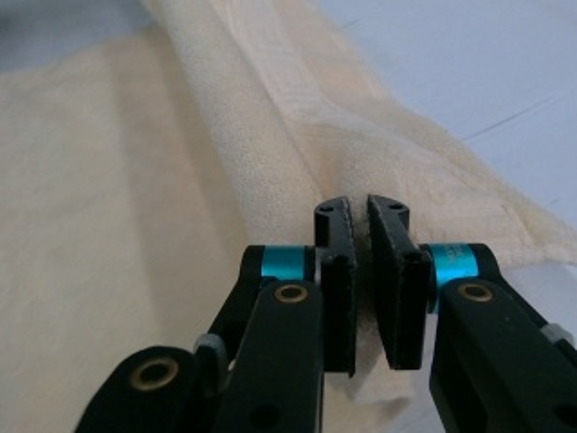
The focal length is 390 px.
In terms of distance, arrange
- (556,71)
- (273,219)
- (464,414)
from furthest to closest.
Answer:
(556,71) > (273,219) > (464,414)

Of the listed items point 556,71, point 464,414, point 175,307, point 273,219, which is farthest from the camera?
point 556,71

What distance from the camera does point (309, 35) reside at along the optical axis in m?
0.29

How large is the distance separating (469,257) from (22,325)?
22.4 centimetres

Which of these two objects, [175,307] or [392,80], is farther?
[392,80]

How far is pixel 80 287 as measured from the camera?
21.8cm

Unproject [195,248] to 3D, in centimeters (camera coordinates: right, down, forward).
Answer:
(-5.0, 1.7, 21.9)

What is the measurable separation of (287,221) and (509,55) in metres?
0.23

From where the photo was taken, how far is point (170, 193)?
24.2cm

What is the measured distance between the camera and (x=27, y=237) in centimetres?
24.2

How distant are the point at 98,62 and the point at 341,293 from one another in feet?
1.08

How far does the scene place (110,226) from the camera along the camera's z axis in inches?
9.30

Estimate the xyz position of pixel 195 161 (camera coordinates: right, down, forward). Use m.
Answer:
(-0.058, -0.035, 0.253)

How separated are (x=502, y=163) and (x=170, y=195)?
196 millimetres

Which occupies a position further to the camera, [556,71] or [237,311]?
[556,71]

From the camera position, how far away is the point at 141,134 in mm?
274

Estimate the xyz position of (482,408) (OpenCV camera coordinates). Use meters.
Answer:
(0.029, 0.029, 0.057)

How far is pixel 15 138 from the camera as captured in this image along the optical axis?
292 millimetres

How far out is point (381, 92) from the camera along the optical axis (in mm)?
250

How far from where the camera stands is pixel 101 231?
0.772 ft

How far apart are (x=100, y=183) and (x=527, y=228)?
0.794 feet

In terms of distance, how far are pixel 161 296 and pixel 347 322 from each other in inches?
5.87

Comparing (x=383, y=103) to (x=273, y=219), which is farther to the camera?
(x=383, y=103)
